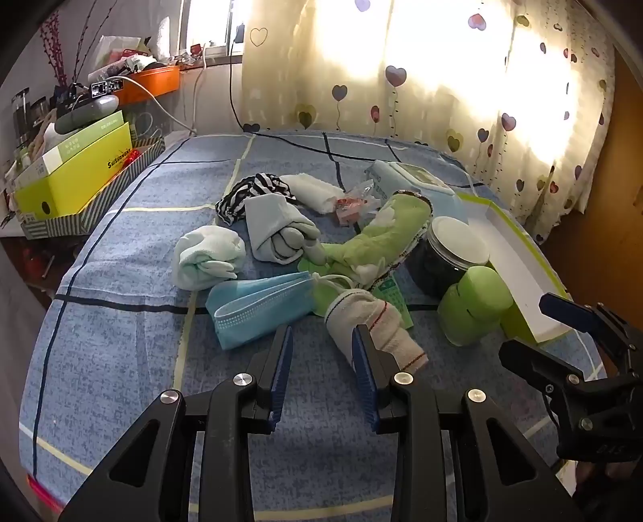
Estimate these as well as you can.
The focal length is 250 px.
<question>When you look at this picture and think about how far things are from the camera, which would you say is nearer, the spot at pixel (474, 204) or the spot at pixel (324, 284)?</question>
<answer>The spot at pixel (324, 284), I think.</answer>
<question>The spot at pixel (235, 373) — depth in cm? Roughly is fine.</question>
<answer>It's 16 centimeters away.</answer>
<question>camera to the spot at pixel (514, 294) distance pls
I need it in cm. Roughly is fine.</question>
<answer>The depth is 25 centimeters.</answer>
<question>The spot at pixel (335, 427) or the spot at pixel (241, 64), which one's closer?</question>
<answer>The spot at pixel (335, 427) is closest.</answer>
<question>the depth at the spot at pixel (387, 334) in cm? Roughly is fine.</question>
<answer>Somewhere near 15 centimeters.</answer>
